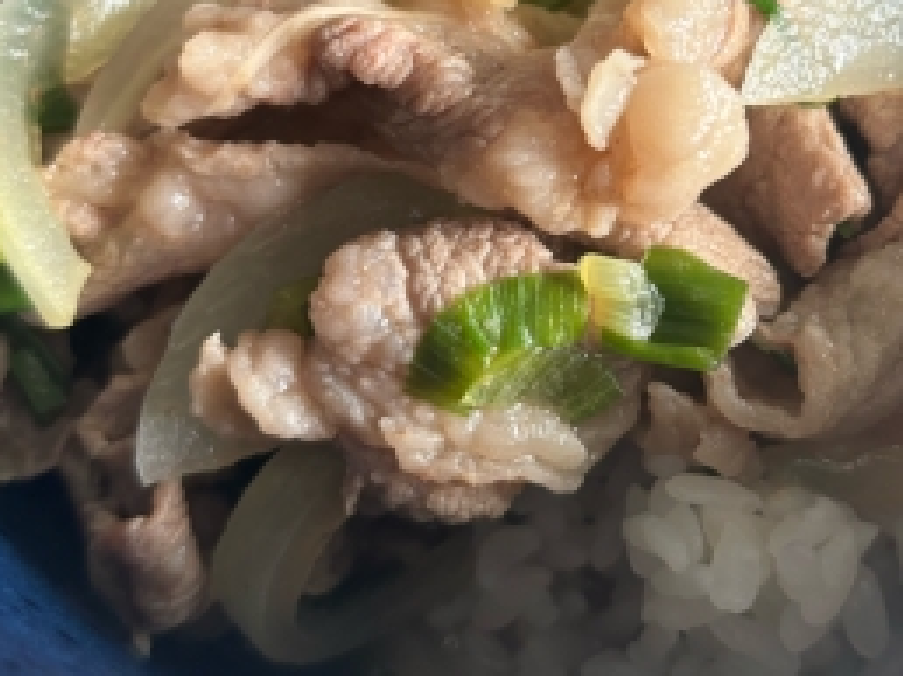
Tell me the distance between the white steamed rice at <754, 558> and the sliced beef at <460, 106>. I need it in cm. 5.4 centimeters
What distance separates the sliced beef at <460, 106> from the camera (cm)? 26.0 centimeters
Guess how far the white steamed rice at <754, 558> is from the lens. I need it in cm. 26.6 centimeters
